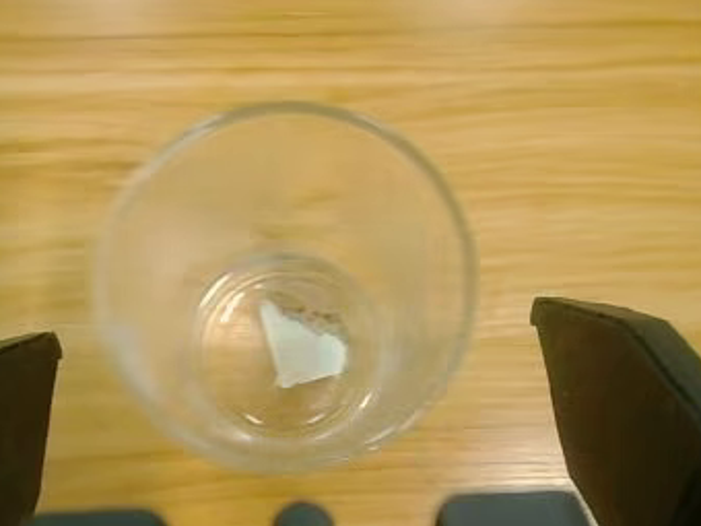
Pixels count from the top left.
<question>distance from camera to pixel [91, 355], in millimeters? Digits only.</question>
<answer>186</answer>
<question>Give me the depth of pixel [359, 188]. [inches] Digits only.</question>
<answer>8.3</answer>
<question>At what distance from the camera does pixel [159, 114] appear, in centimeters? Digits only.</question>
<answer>21.4</answer>
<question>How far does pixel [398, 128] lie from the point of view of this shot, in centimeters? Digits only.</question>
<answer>22.2</answer>
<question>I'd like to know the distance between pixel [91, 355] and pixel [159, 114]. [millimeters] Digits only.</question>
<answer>84</answer>
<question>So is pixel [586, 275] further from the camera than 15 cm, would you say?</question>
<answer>yes</answer>
